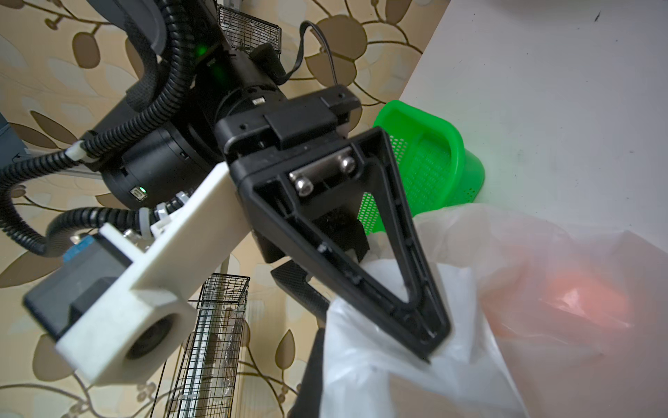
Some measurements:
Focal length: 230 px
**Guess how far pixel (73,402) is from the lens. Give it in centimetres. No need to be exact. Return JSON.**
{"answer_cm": 43}

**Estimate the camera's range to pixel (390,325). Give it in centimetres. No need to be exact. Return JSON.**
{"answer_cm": 8}

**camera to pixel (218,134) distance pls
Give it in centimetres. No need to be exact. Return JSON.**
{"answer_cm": 10}

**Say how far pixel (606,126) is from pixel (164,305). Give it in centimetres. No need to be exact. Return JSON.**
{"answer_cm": 39}

